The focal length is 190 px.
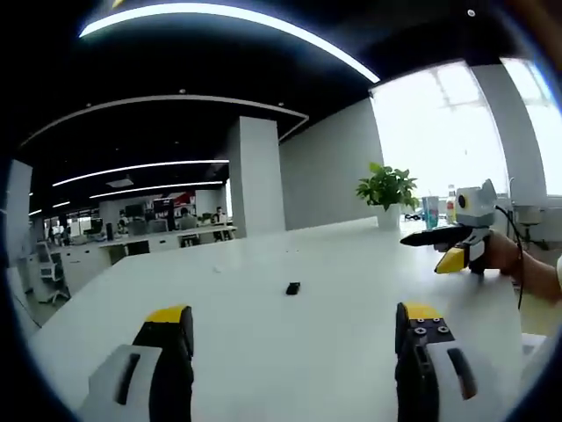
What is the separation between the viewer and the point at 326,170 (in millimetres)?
3020

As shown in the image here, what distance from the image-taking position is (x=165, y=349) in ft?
0.171

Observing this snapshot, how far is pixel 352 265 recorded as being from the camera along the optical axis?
0.411m

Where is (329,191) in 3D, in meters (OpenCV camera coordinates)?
(0.666, -0.500, 3.022)

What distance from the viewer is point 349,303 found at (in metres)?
0.246

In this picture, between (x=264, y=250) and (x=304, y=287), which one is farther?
(x=264, y=250)

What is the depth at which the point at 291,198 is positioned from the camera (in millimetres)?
3838

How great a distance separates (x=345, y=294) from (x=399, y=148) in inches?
98.70

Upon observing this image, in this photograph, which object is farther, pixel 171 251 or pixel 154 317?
pixel 171 251

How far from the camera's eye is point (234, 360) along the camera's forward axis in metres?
0.145

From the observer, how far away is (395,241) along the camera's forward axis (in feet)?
1.925

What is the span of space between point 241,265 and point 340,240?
41.7cm

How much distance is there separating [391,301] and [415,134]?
2.500m

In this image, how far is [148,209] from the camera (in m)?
3.946

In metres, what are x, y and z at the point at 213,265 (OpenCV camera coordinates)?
(-0.228, 0.134, 0.516)

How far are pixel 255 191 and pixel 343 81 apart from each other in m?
2.160

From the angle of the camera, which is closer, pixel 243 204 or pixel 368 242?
pixel 368 242
